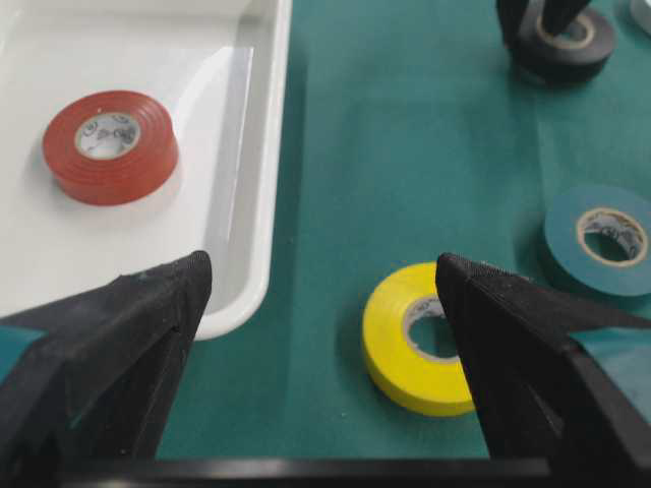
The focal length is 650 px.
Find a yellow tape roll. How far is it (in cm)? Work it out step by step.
Position in the image: (428, 383)
Edges: (390, 276), (428, 415)
Span in pixels = √((428 − 390)² + (415 − 276)²) = 144 px
True span ≈ 7.0 cm
Depth = focal length × true span / span in pixels = 650 × 7.0 / 144 = 31.6 cm
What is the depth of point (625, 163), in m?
0.396
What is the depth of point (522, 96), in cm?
42.6
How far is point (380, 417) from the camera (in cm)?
30.7
